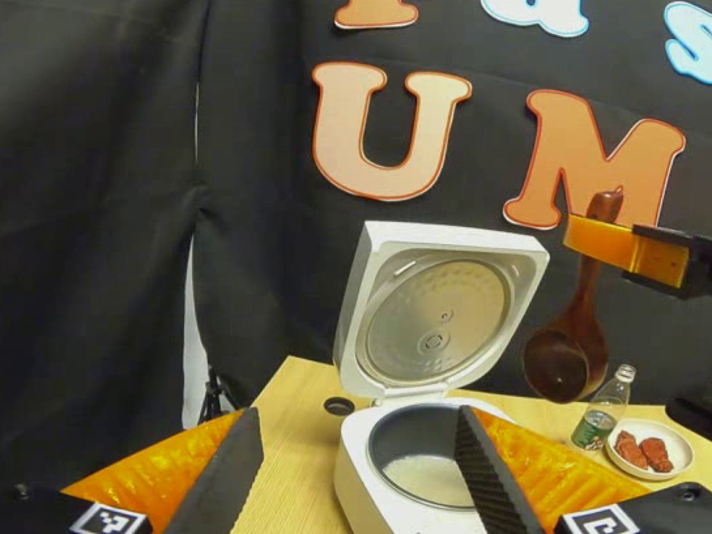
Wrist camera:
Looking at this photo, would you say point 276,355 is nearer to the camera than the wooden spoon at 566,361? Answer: no
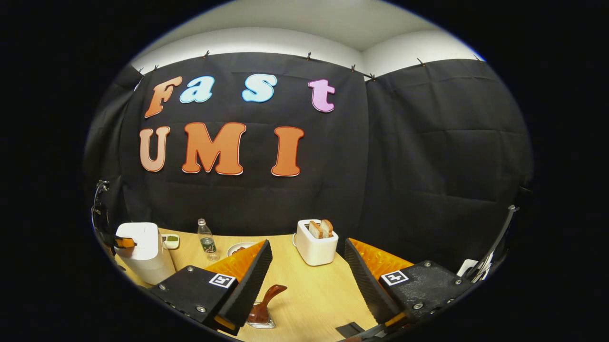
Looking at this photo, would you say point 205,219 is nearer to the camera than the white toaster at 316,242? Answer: no
